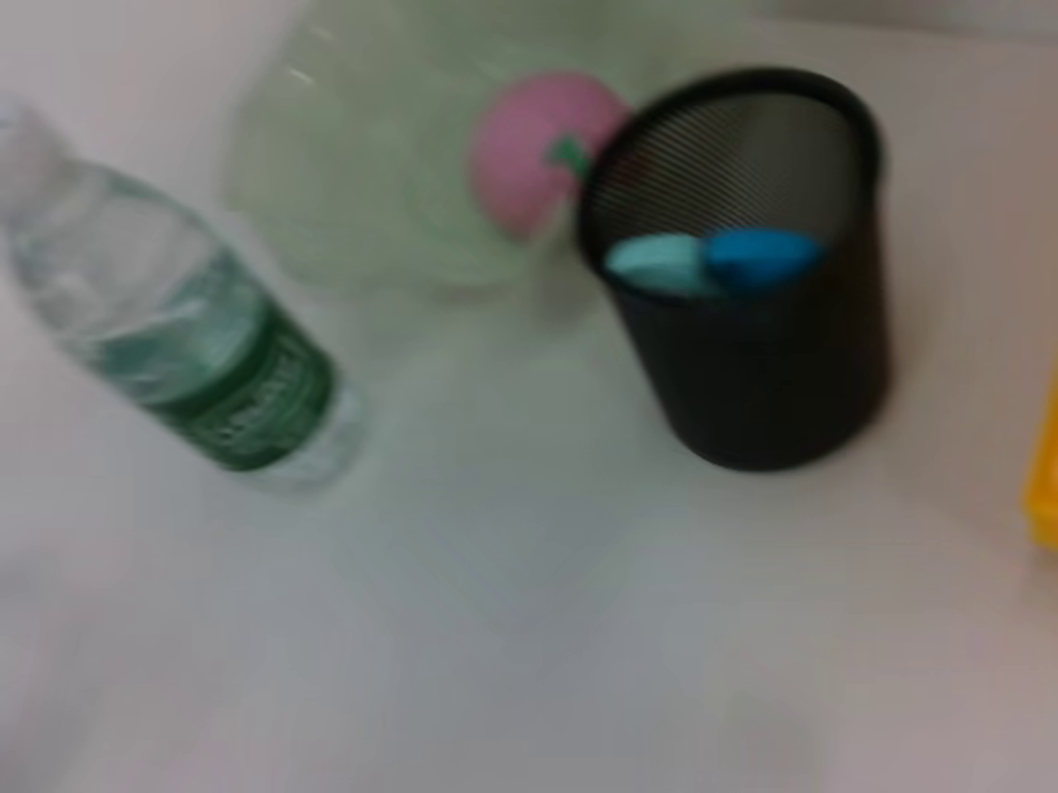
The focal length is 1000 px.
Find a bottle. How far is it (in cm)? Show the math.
Pixel: (138, 289)
Endpoints: (102, 377), (211, 229)
Size in pixels = sqrt((211 - 102)**2 + (377 - 229)**2) = 184 px
True size ~ 5.8 cm
Distance = focal length * true size / size in pixels = 1000 * 5.8 / 184 = 31.5 cm
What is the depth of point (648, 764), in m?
0.30
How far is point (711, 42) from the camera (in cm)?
44.8
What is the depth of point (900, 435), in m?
0.33
